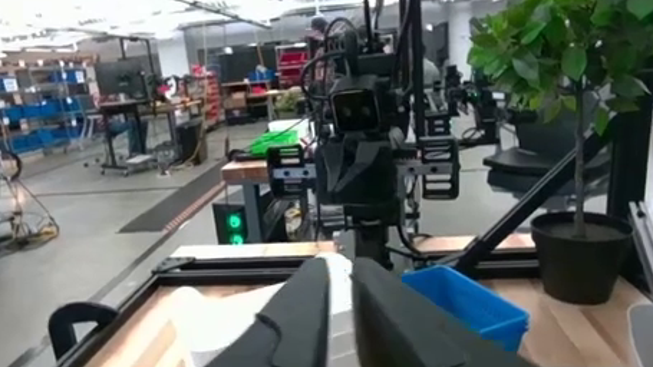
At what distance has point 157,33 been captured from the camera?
5.262 meters

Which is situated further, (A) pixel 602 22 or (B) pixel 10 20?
(B) pixel 10 20

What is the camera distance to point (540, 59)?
22.36 inches

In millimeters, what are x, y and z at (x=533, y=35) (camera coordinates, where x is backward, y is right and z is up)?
(-551, 237, 170)

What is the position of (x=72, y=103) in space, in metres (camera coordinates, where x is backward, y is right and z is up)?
(-5.236, -2.940, 0.922)

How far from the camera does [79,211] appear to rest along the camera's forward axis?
14.032 feet

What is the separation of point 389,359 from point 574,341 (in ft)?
1.930

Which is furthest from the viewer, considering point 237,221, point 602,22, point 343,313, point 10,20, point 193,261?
point 10,20

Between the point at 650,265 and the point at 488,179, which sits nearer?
the point at 650,265

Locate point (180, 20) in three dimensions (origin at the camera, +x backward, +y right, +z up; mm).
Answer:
(-5231, -1660, 1842)

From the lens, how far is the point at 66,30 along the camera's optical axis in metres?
5.075

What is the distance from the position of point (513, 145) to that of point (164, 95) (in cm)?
403.1

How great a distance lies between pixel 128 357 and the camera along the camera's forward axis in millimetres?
590

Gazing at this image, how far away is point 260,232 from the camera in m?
2.125

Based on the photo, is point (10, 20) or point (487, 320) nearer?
point (487, 320)

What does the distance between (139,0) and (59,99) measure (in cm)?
144.5

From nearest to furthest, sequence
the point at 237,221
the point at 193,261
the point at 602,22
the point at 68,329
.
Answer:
the point at 602,22 → the point at 68,329 → the point at 193,261 → the point at 237,221

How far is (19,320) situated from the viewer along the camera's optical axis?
2.386 metres

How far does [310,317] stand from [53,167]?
665.0cm

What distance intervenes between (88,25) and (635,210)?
5.697 meters

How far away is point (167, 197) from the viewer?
4.486 metres

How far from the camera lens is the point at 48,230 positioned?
3636 millimetres

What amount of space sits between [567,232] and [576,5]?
0.302m
